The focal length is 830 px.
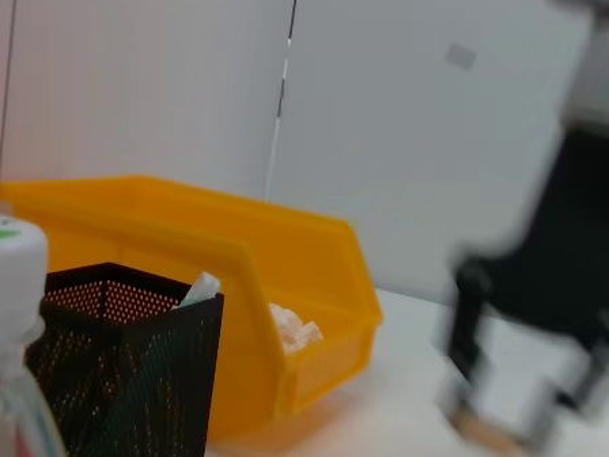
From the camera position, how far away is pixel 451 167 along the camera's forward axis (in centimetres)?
87.4

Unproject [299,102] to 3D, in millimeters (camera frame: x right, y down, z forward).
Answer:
(-5, -143, 933)

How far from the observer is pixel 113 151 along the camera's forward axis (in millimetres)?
699

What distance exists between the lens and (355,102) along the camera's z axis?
90.8cm

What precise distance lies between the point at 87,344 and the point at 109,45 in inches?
15.35

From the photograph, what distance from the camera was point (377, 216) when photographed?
91.2 cm

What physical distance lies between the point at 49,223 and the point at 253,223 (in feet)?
0.467

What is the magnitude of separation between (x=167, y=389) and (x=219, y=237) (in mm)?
117

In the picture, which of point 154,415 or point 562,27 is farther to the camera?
point 562,27

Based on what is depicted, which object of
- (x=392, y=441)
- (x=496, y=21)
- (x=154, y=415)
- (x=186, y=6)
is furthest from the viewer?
(x=496, y=21)

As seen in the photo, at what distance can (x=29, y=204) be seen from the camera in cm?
52.2

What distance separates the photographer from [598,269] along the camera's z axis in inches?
14.30

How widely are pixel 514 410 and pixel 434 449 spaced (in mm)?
109

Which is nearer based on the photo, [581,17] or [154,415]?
[154,415]

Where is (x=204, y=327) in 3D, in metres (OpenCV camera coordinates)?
(-0.044, 0.044, 0.373)

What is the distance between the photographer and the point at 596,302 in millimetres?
364

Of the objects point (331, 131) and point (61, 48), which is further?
point (331, 131)

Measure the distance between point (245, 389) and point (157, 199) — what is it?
0.219 meters

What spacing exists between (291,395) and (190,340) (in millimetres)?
113

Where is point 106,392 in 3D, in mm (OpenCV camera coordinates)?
(-78, 64, 333)

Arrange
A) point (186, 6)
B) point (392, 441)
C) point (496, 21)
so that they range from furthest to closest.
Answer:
point (496, 21) → point (186, 6) → point (392, 441)

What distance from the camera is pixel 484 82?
0.851 metres

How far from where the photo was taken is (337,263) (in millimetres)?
566
